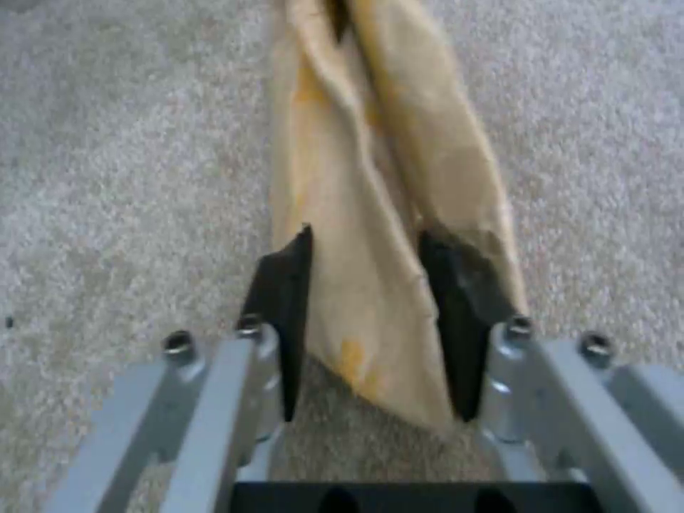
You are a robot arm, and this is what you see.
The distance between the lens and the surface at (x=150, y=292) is 0.157m.
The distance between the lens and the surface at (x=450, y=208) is 0.122m.
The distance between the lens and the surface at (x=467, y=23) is 0.244m.
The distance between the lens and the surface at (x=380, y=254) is 0.116m.
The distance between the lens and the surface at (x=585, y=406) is 0.061m.
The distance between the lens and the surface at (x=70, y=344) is 0.147m.
